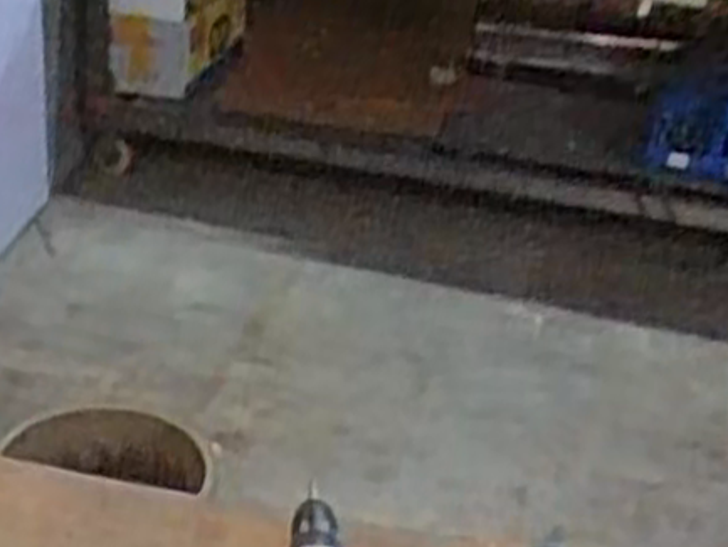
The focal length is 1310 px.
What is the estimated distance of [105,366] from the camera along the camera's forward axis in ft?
8.405

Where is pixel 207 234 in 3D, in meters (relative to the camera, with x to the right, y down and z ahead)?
(-0.351, -0.087, 2.938)

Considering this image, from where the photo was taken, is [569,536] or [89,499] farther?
[569,536]

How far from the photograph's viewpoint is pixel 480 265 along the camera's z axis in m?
2.963

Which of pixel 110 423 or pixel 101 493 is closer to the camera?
pixel 101 493

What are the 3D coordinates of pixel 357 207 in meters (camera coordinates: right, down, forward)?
(-0.016, -0.148, 2.992)

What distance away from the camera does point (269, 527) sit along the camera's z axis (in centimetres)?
105.8

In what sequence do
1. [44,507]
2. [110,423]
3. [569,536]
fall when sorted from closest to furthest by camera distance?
1. [44,507]
2. [110,423]
3. [569,536]

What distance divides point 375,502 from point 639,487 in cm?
46.6

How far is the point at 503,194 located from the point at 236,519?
77.51 inches

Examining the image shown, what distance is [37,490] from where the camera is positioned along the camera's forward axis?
1.049 meters

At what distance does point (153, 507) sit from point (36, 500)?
0.096m

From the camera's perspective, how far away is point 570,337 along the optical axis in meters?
2.848

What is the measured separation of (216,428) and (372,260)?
2.300 feet

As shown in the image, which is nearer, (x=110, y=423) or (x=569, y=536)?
(x=110, y=423)

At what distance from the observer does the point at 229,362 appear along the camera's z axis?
253.7 cm

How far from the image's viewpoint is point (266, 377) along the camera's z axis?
2514mm

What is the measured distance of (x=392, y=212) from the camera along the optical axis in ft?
9.741

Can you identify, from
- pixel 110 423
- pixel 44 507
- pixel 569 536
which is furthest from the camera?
pixel 569 536

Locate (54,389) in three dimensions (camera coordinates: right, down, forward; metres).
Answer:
(-0.600, 0.225, 2.503)

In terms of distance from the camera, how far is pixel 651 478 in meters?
2.366

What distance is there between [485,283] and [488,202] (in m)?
0.181

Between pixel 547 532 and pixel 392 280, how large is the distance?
0.799 m
